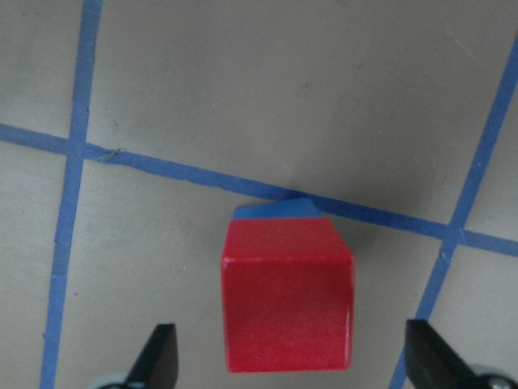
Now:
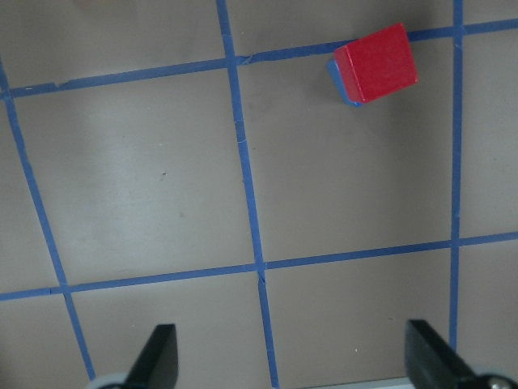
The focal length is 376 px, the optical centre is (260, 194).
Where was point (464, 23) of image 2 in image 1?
[465, 227]
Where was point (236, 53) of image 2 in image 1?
[90, 140]
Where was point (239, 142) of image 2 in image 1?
[55, 276]
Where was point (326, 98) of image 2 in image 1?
[218, 260]
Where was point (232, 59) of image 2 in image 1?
[80, 146]
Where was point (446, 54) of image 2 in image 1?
[424, 262]
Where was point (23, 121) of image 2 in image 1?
out of view
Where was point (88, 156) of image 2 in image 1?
out of view
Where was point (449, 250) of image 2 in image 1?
out of view
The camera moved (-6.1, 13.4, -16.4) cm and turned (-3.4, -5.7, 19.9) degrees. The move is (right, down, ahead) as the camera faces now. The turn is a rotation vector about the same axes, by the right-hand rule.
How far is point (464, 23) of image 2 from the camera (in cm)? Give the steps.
Match in image 1: (465, 227)
Lens distortion: small
Corrected for the turn = (465, 227) rotated by (3.4, 5.7, -19.9) degrees = (511, 123)
Shift in y = 123 − 23 = 100 px
Pixels from centre = 123 − 194 = -71 px
Depth = (focal length × move down − pixels from centre × move ahead) ÷ shift = (376 × 13.4 − (-71) × (-16.4)) ÷ 100 = (5038.4 − 1164.4) ÷ 100 = 3874 ÷ 100 = 38.7 cm
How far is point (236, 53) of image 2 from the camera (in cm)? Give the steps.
Match in image 1: (90, 140)
Lens distortion: small
Corrected for the turn = (90, 140) rotated by (3.4, 5.7, -19.9) degrees = (120, 173)
Shift in y = 173 − 53 = 120 px
Pixels from centre = 173 − 194 = -21 px
Depth = (focal length × move down − pixels from centre × move ahead) ÷ shift = (376 × 13.4 − (-21) × (-16.4)) ÷ 120 = (5038.4 − 344.4) ÷ 120 = 4694 ÷ 120 = 39.1 cm
